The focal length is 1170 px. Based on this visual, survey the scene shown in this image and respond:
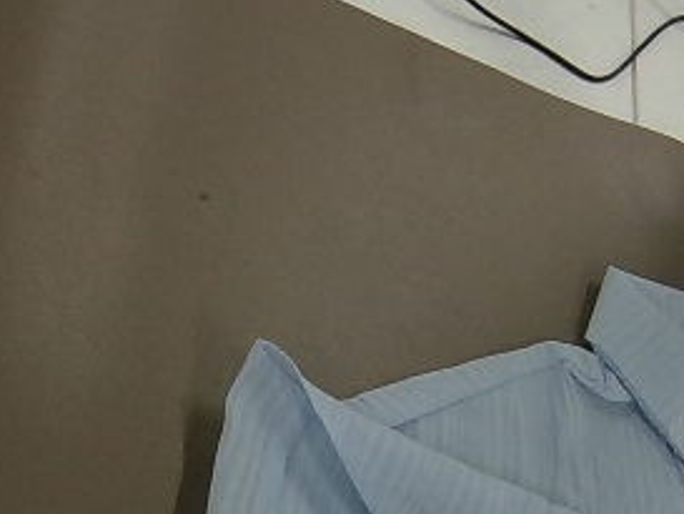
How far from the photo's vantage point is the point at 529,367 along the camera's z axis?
44.9 cm

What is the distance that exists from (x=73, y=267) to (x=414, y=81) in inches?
7.08

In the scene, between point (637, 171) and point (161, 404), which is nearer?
point (161, 404)

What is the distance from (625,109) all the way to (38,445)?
483 mm

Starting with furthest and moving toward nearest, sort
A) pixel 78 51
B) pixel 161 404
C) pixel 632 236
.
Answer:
pixel 632 236
pixel 78 51
pixel 161 404

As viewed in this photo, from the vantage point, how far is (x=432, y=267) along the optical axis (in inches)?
17.79

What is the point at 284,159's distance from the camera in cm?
44.1

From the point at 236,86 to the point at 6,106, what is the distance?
0.090m

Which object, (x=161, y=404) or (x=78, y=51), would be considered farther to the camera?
(x=78, y=51)

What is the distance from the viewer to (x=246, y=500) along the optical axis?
0.366 m

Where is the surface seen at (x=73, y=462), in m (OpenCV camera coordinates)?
(-0.081, 0.062, 0.348)

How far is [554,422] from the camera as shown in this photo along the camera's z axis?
0.444m

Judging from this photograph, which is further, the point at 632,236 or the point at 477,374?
the point at 632,236

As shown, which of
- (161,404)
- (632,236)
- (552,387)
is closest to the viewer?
(161,404)

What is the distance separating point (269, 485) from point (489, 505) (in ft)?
0.259

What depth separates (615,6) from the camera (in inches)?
30.10

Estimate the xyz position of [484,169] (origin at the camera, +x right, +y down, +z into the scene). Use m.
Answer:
(0.059, -0.036, 0.488)

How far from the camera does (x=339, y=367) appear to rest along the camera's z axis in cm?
41.2

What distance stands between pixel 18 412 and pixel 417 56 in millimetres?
239

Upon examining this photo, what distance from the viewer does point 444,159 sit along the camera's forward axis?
0.480 meters

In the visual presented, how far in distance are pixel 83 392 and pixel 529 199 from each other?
0.217m

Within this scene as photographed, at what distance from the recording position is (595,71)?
0.727 m

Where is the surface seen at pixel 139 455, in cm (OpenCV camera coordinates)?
(-6.3, 6.2, 35.9)
